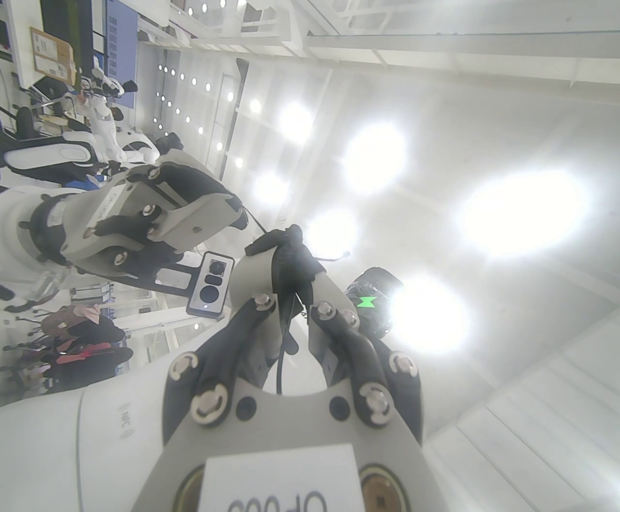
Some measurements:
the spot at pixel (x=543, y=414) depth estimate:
2398 mm.
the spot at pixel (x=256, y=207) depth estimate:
5181 mm.
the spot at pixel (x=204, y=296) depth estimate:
219 mm.
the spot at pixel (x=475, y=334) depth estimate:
2623 mm.
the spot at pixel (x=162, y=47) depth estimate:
5945 mm.
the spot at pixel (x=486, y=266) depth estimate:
2488 mm.
